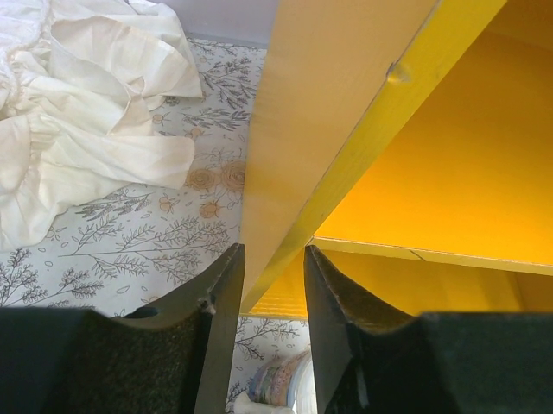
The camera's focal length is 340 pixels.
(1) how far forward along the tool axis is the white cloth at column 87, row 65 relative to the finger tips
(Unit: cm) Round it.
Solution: 21 centimeters
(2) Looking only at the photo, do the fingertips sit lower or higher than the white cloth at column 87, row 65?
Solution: lower
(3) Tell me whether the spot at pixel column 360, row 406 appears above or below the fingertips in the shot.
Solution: below
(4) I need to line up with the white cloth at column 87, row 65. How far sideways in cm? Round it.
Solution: 17 centimeters left
